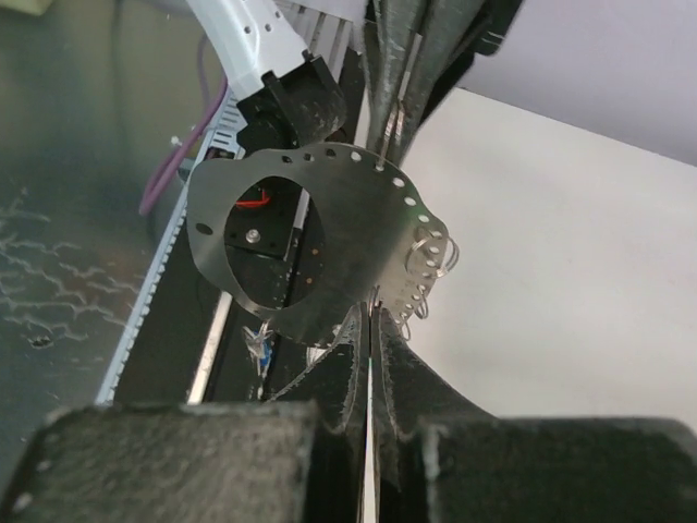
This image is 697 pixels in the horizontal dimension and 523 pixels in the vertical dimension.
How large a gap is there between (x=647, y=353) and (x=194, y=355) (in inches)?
19.88

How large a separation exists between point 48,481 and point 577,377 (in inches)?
21.81

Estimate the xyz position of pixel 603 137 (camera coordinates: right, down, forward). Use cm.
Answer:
(39.8, -19.3, 70.6)

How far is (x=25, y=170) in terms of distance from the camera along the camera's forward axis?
18.42 inches

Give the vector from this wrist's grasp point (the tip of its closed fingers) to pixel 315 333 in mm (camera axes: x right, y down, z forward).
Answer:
(-21, 14, 56)

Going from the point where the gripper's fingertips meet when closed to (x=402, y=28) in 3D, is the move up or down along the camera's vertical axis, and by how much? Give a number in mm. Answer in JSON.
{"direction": "up", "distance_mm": 93}

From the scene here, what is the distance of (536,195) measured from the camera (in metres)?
0.615

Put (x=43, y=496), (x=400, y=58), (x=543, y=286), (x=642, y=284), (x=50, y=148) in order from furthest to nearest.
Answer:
(x=642, y=284) > (x=543, y=286) > (x=50, y=148) > (x=400, y=58) > (x=43, y=496)

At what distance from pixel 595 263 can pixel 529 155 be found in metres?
0.176

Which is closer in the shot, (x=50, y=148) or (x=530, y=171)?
(x=50, y=148)

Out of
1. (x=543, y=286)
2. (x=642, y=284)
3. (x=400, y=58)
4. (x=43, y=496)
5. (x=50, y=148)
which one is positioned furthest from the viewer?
(x=642, y=284)

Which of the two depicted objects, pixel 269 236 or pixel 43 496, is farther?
pixel 269 236

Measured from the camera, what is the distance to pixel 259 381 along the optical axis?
0.426 metres

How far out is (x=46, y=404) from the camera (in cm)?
38.1

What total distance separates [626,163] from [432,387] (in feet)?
2.462

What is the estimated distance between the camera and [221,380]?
420 millimetres

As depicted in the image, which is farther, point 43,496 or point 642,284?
point 642,284

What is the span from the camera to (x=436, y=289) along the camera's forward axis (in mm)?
513

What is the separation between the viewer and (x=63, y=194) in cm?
46.5

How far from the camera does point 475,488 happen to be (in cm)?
3.0

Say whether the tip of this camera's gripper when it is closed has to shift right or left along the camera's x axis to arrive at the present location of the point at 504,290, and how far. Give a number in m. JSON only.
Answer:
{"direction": "right", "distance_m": 0.174}

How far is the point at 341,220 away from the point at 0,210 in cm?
41.2

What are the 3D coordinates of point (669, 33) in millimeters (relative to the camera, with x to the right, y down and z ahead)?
(441, -314, 615)

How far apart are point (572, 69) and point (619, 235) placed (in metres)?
0.269

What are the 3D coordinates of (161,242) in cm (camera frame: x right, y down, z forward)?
(-18.0, -1.9, 46.6)

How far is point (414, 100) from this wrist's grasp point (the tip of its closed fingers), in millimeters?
74

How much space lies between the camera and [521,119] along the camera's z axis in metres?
0.682
